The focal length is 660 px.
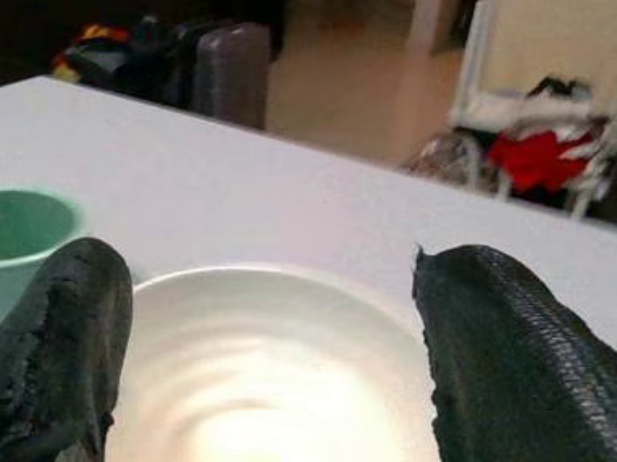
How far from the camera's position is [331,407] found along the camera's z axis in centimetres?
31.1

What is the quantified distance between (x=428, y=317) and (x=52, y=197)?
272 mm

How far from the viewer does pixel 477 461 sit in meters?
0.080

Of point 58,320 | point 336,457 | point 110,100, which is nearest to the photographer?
point 58,320

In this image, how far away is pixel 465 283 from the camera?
0.087 m

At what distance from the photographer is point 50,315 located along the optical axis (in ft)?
0.234

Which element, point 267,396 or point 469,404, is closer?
point 469,404

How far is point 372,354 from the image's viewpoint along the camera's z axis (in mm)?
304

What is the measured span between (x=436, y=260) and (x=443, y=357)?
1.4 cm

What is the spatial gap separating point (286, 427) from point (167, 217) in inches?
8.99

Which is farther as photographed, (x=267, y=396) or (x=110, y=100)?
(x=110, y=100)

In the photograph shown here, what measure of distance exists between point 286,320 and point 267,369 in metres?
0.026

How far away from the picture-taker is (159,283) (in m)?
0.294

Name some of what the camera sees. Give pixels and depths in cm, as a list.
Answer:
- bowl [272,424]: 30.6 cm

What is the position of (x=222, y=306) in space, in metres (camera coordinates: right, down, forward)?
(-0.042, 0.036, 0.312)

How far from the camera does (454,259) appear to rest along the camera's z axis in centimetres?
9.2

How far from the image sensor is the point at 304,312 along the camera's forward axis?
1.039 ft

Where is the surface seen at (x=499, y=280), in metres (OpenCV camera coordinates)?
(0.023, 0.006, 0.084)
